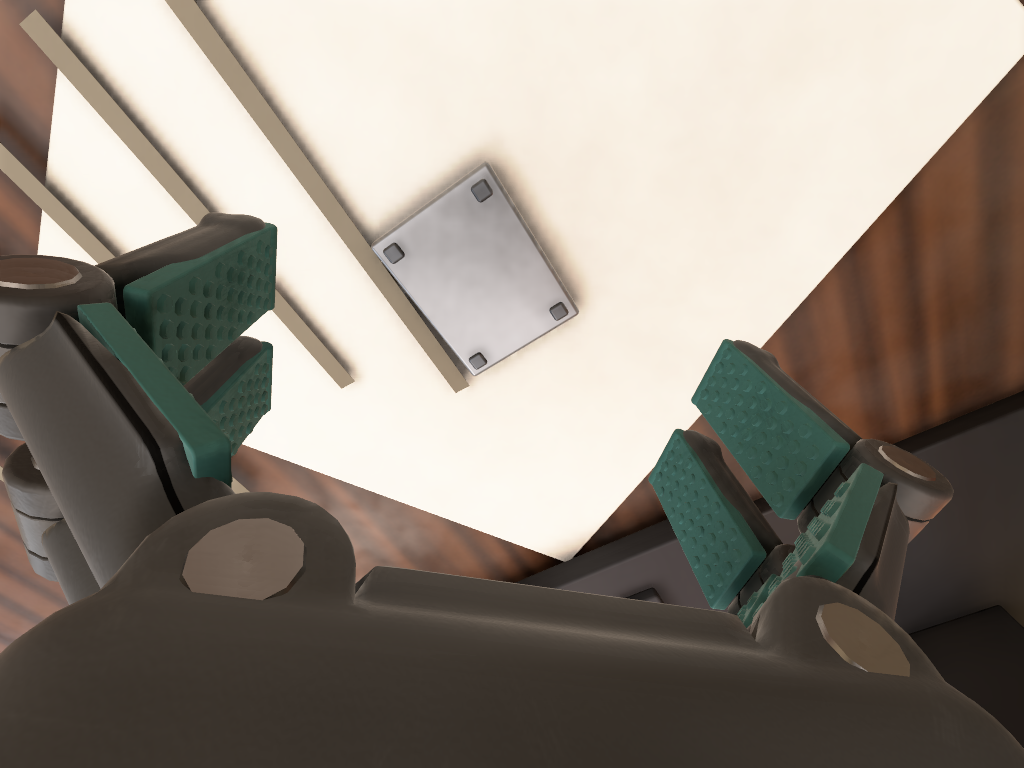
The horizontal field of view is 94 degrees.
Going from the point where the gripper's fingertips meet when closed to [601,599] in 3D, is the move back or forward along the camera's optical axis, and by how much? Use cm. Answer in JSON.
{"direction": "back", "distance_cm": 8.2}

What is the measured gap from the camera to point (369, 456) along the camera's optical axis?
25.4 cm

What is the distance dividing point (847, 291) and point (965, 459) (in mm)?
134

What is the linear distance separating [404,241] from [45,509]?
5.72 inches

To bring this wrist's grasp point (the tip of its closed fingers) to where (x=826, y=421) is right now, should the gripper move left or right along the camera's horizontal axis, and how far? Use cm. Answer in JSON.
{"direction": "right", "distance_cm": 6.9}

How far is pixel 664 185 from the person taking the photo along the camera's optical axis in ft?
0.638

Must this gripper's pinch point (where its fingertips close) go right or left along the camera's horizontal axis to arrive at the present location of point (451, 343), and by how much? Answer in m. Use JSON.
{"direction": "left", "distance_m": 0.022}

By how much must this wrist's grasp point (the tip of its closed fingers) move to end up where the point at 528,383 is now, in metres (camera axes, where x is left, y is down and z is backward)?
(-0.013, 0.003, -0.108)

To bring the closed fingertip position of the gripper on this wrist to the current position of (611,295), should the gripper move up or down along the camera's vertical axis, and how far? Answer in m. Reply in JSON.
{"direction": "up", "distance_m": 0.037}

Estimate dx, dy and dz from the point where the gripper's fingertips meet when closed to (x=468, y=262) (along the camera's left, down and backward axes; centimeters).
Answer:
(1.3, -4.7, -6.9)

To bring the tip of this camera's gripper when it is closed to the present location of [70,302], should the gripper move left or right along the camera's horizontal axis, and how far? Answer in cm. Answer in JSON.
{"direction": "left", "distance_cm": 5.0}

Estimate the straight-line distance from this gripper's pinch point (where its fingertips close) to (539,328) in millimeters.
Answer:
90

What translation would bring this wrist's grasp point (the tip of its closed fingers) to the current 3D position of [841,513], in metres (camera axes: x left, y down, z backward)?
(-0.051, 0.021, 0.061)

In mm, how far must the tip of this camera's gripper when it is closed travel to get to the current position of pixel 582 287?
101

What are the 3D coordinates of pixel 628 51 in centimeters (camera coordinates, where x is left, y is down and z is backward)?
(-4.2, -11.9, -17.1)

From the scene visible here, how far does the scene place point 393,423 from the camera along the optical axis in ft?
0.803

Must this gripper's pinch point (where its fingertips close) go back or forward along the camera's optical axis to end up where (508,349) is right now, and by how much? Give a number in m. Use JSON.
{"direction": "forward", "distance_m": 0.090}

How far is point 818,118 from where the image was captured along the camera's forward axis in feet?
0.607

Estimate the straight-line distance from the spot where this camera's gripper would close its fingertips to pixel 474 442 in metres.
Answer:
0.130

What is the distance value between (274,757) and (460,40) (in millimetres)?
199
